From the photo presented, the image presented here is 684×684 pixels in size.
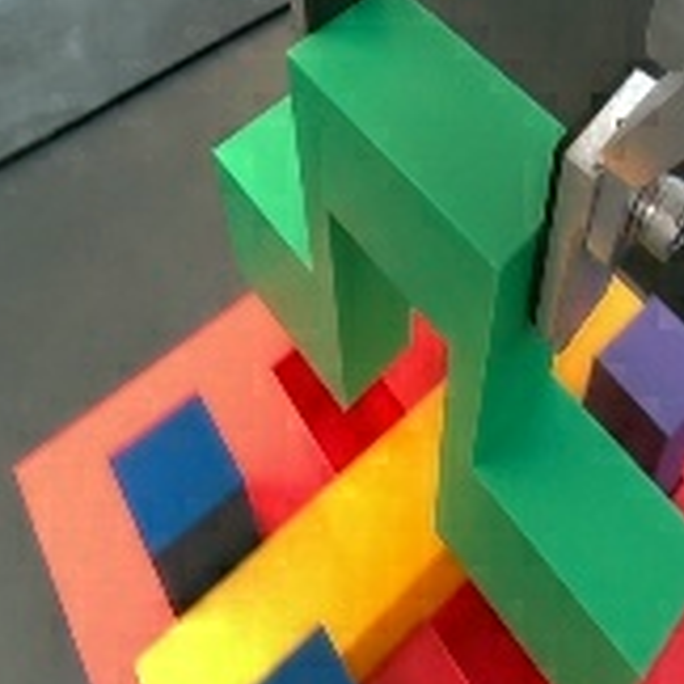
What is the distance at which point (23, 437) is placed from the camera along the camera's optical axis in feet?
1.119

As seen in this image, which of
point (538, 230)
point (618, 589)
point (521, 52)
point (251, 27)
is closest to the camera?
point (538, 230)

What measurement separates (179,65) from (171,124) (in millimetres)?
48

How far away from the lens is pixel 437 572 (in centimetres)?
21.1

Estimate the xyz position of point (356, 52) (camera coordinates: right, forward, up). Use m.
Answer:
(0.003, 0.145, 0.048)

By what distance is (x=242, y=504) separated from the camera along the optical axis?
199 millimetres

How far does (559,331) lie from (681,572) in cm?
5.5

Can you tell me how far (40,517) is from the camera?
258 millimetres

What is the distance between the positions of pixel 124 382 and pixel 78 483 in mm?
93

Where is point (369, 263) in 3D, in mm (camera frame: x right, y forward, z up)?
(8, 185, 16)

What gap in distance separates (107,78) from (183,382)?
0.244m

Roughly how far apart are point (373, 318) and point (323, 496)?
49mm

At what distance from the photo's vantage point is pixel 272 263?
8.44 inches

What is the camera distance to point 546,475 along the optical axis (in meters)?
0.157

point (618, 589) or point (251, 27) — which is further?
point (251, 27)

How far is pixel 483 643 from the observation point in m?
0.246

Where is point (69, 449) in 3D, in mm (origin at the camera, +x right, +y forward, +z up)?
(-106, 271, -32)

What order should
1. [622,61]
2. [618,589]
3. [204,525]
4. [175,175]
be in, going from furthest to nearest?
[175,175]
[622,61]
[204,525]
[618,589]

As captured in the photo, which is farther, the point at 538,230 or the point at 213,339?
the point at 213,339

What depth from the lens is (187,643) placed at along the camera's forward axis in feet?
0.656

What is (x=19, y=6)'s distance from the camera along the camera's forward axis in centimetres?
43.7

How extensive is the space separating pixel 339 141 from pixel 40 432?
0.256 meters

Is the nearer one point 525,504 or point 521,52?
point 525,504
